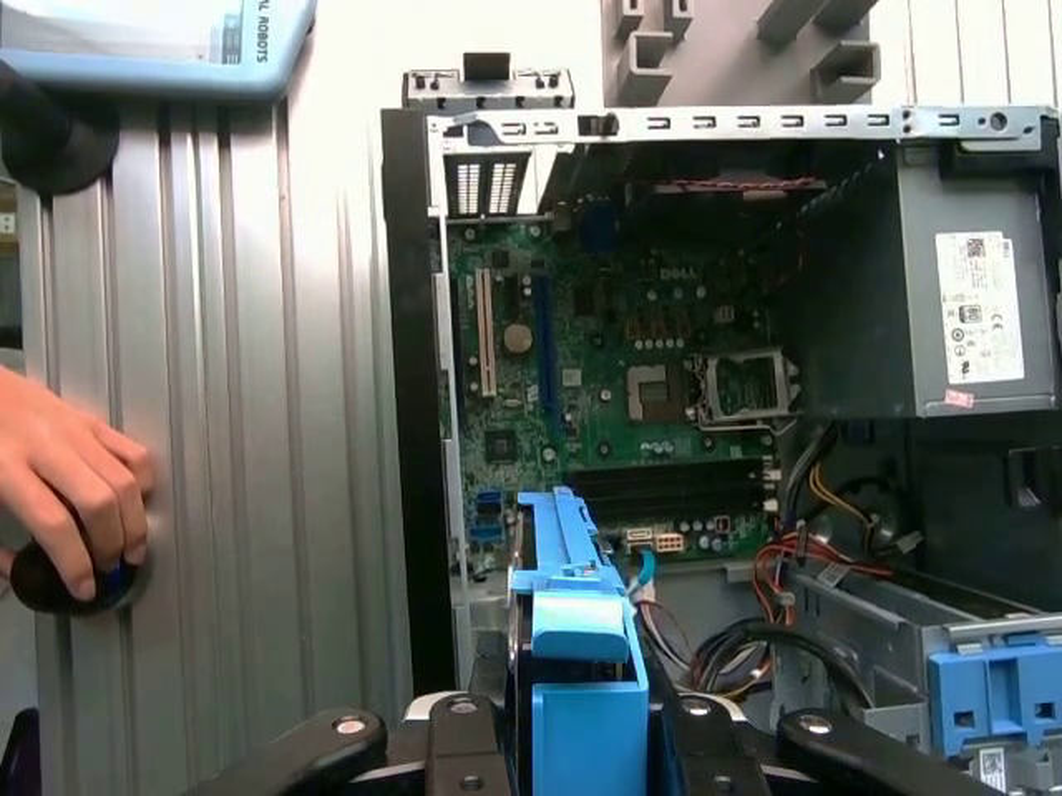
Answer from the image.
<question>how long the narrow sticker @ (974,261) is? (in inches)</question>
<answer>3.1 inches</answer>
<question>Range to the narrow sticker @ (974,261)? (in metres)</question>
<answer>0.338 metres</answer>
